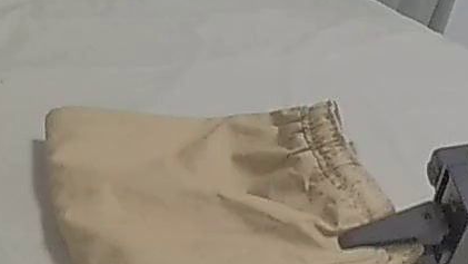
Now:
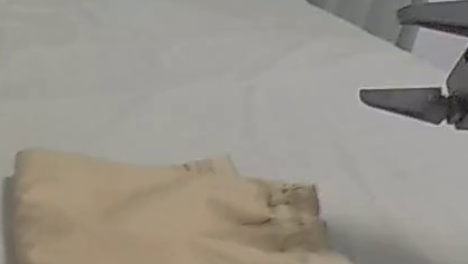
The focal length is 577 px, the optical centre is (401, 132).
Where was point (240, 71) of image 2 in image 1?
[276, 48]
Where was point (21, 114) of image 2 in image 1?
[63, 81]
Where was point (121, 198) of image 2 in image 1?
[164, 162]
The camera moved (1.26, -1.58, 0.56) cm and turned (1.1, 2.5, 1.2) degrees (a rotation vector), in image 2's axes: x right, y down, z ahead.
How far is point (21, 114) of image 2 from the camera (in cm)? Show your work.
Match in image 1: (63, 81)
Lens distortion: too large to triangulate
Estimated depth ≈ 53.0 cm
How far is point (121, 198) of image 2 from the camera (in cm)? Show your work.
Match in image 1: (164, 162)
Lens distortion: too large to triangulate
Estimated depth ≈ 43.1 cm
